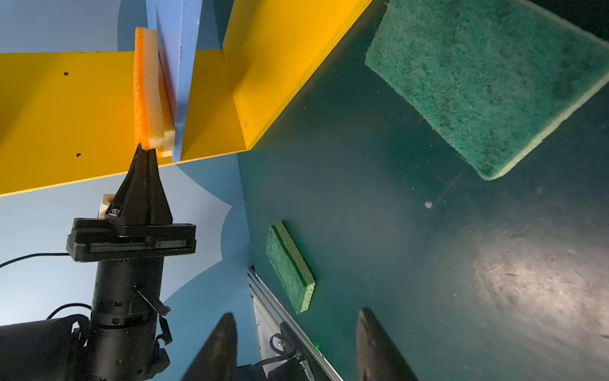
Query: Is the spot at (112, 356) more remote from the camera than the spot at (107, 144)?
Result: No
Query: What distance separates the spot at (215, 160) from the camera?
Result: About 676 millimetres
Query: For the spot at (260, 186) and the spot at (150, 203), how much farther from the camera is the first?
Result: About 283 millimetres
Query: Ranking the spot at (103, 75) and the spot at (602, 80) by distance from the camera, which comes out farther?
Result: The spot at (103, 75)
